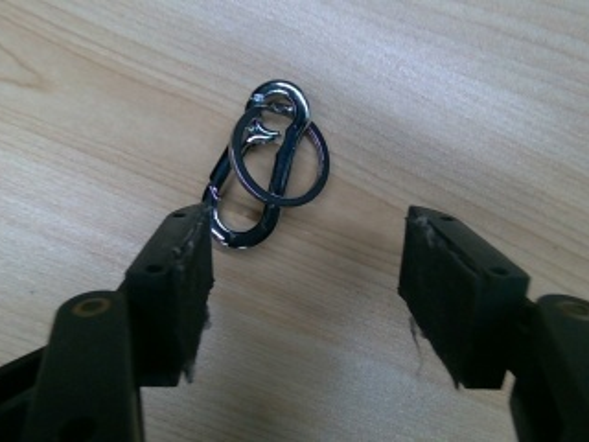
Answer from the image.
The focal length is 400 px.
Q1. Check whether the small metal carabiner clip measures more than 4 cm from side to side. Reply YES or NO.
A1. NO

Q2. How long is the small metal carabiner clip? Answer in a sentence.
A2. The length of the small metal carabiner clip is about 4.7 cm.

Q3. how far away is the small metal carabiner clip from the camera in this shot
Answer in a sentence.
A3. The camera's distance to the small metal carabiner clip comes out to 11.5 cm.

